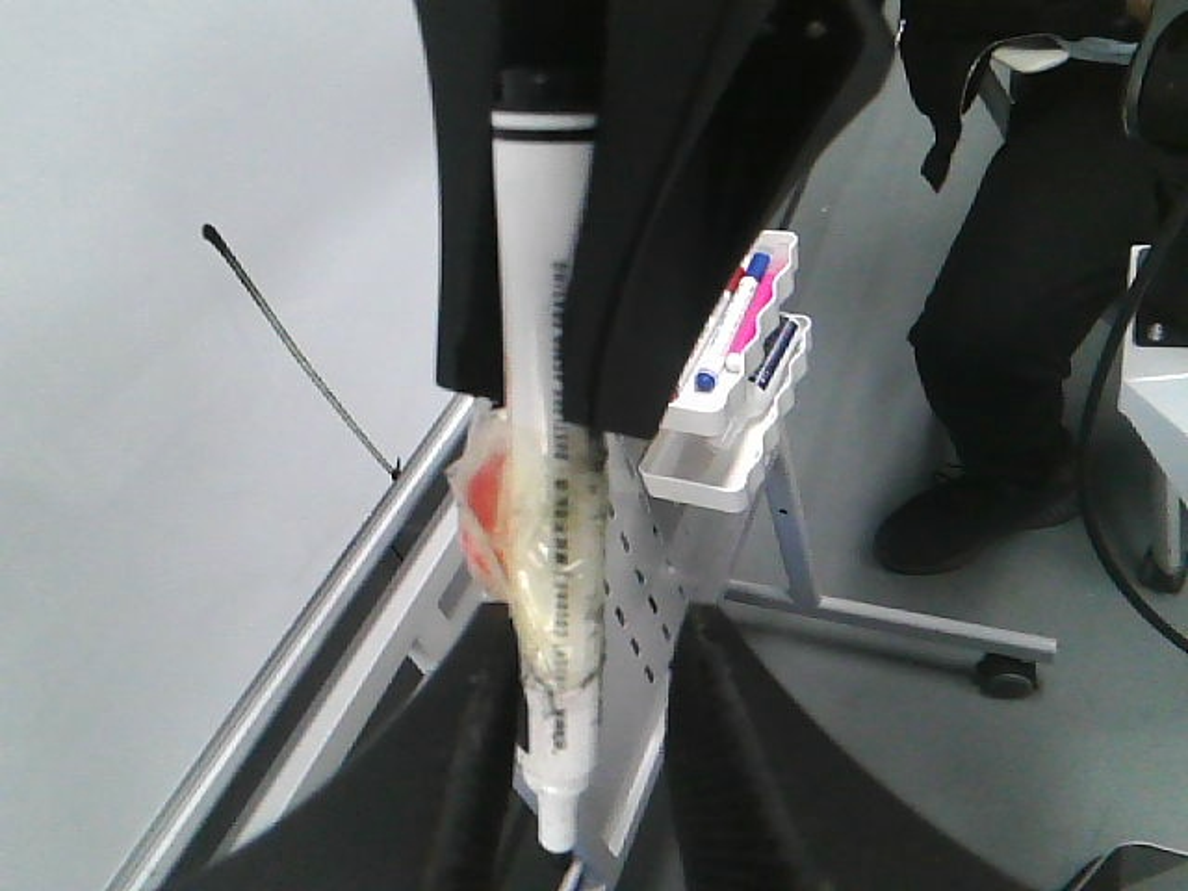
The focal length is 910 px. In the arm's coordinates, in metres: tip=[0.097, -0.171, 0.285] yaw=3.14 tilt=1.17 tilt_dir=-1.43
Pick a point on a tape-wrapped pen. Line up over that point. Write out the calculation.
Tape-wrapped pen: at (542, 244)
Spot straight below the gripper: (591, 668)
Gap right in the image ≈ 0.013 m (measured in the arm's xy plane; from this camera angle, the point appears left of the landing spot)
Gap up in the image ≈ 0.008 m
Image right, in the arm's axes = (cos(yaw), sin(yaw)) = (cos(3.14), sin(3.14)) = (-1.000, 0.002)
Image up, in the arm's axes = (-sin(yaw), cos(yaw)) = (-0.002, -1.000)
Move = gap right × image right + gap up × image up = 0.013 × (-1.000, 0.002) + 0.008 × (-0.002, -1.000) = (-0.013, -0.008) m
Goal = tip + move = (0.097, -0.171) + (-0.013, -0.008) = (0.084, -0.179) m
Length of the move = √((-0.013)² + (-0.008)²) = 0.015 m
Lined up before moving (within 0.02 m)? 0.015 < 0.02, so yes
